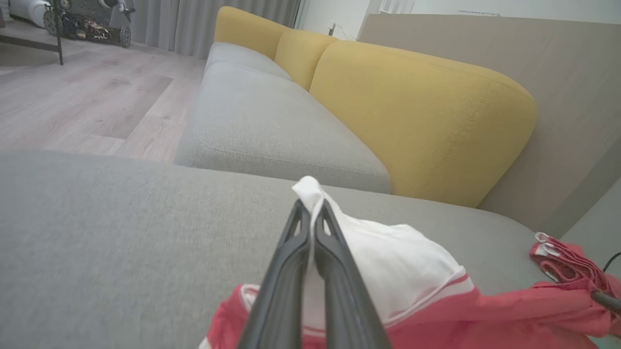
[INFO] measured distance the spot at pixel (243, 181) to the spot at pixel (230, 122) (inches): 11
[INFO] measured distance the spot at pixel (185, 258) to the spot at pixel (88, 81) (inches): 73
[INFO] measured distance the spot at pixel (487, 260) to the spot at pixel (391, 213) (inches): 6
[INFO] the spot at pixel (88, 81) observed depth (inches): 54
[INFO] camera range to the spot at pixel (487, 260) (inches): 14
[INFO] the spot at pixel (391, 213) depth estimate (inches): 15
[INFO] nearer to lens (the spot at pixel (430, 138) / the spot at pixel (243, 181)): spot at pixel (243, 181)
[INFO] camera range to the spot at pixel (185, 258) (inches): 8
